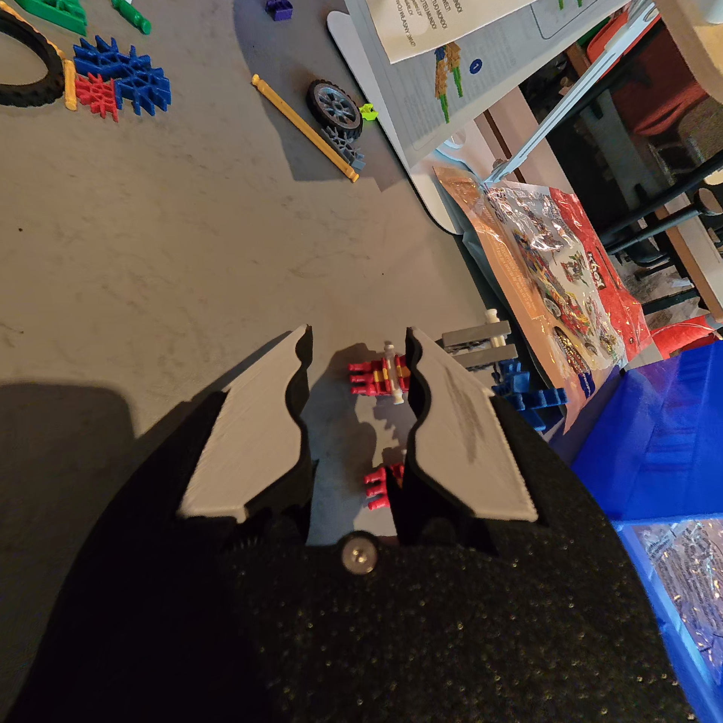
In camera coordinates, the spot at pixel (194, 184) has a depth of 16 centimetres.
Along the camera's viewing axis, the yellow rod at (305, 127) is 20 centimetres out.
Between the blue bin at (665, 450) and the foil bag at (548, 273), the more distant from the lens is the foil bag.
